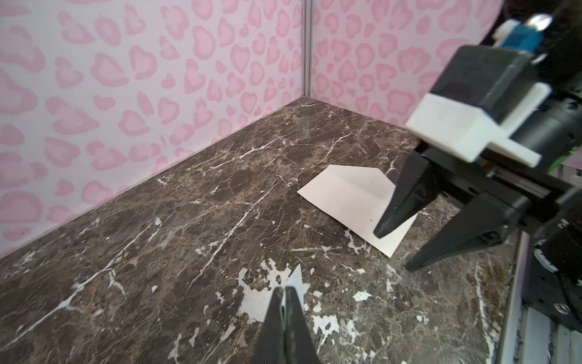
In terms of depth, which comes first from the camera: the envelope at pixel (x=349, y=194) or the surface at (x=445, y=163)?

the surface at (x=445, y=163)

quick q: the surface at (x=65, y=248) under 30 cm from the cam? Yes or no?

no

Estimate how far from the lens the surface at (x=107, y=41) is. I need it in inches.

16.3 in

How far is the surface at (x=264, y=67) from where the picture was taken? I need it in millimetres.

705 mm

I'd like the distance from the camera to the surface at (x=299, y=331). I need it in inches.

2.6 in

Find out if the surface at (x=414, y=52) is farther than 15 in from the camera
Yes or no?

yes

